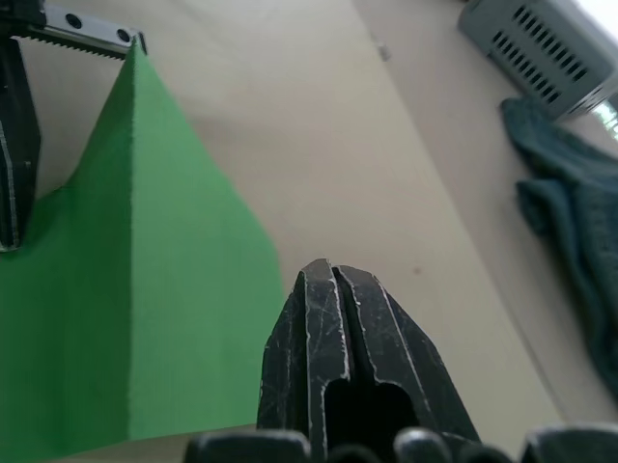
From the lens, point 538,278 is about 27.8 cm away.
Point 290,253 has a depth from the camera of 18.3 cm.
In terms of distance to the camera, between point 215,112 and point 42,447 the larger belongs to point 215,112.
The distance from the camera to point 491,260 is 26.1 cm.
